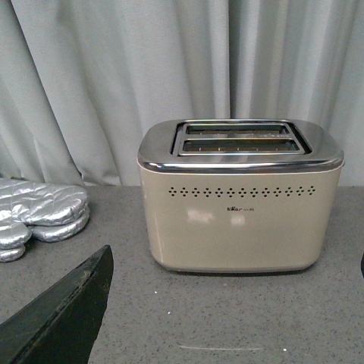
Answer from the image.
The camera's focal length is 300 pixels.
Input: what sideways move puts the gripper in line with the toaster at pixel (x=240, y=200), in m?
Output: 0.031 m to the right
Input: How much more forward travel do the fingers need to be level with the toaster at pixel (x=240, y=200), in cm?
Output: 21.8 cm
